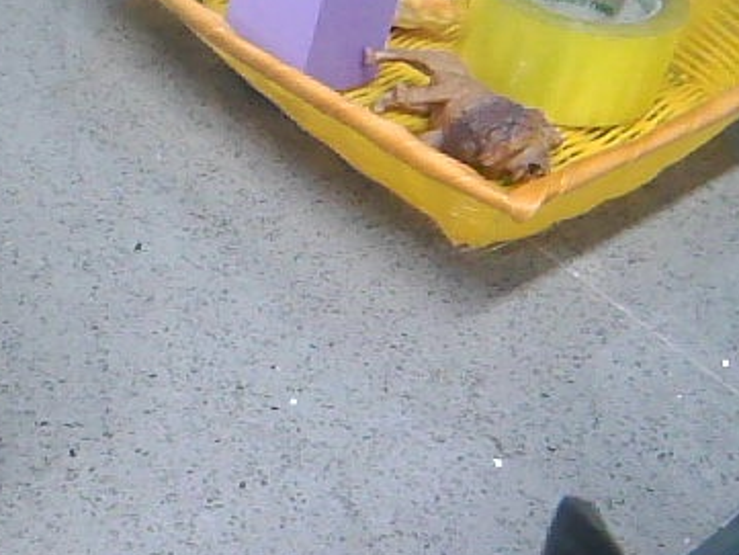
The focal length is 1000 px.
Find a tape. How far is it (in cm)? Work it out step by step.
Location: (580, 56)
Edges: (469, 12), (671, 58)
Apparent size = sqrt((671 - 469)^2 + (58 - 12)^2) = 207 px
Actual size: about 10.3 cm
Distance = focal length * actual size / apparent size = 1000 * 10.3 / 207 = 49.8 cm
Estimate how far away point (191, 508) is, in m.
0.347
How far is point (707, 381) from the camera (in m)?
0.409
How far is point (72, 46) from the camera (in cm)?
54.9
